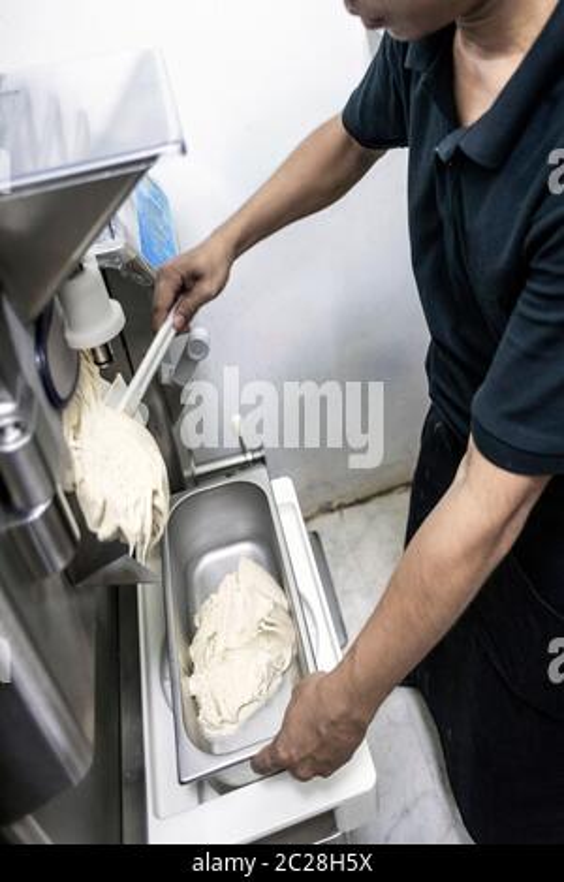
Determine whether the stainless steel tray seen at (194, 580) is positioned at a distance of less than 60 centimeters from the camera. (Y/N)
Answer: N.
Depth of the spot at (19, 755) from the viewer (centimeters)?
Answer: 58.5
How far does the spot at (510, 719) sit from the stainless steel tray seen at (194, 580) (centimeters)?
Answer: 36.6
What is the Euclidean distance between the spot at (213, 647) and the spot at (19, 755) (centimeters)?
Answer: 32.1
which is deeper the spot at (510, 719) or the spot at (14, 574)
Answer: spot at (510, 719)
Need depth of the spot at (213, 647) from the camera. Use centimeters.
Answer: 88.9
